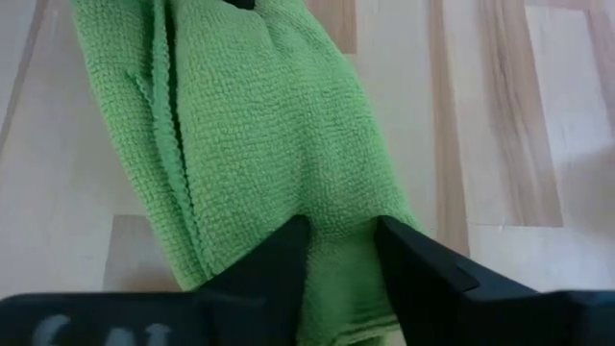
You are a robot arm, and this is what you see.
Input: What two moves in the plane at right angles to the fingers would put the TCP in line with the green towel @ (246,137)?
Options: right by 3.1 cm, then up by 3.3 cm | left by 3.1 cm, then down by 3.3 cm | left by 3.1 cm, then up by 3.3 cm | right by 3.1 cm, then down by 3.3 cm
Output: left by 3.1 cm, then up by 3.3 cm
